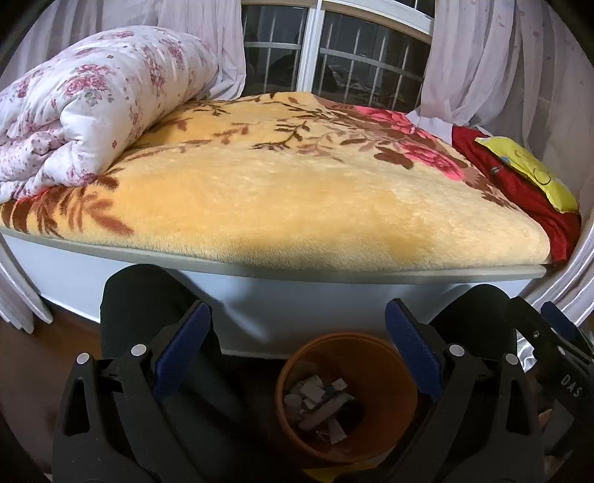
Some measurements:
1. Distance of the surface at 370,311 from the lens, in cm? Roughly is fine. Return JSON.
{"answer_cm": 33}
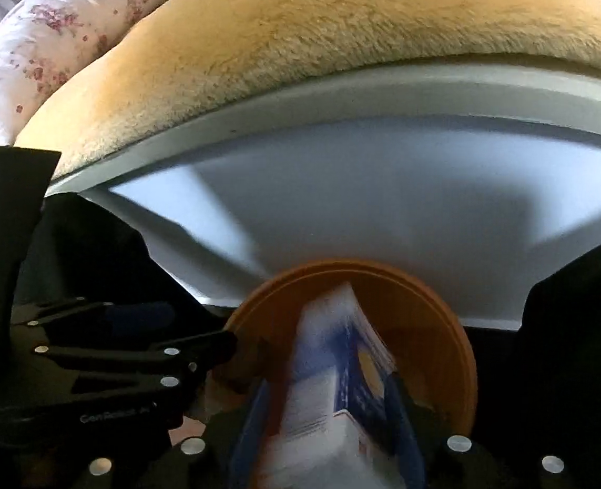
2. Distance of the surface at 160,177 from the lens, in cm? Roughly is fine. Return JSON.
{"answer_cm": 25}
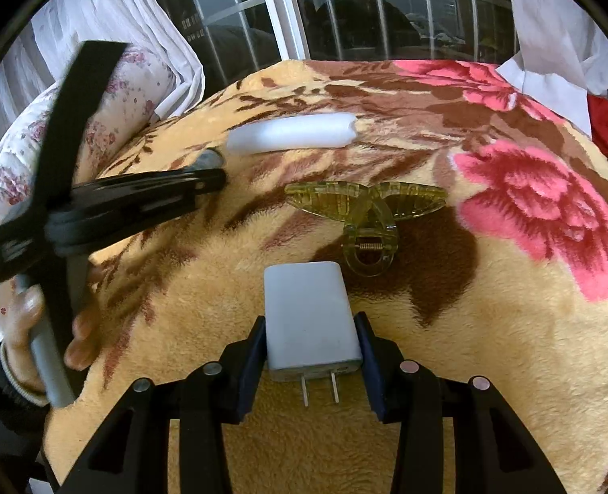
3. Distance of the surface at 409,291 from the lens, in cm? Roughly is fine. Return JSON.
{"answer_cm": 12}
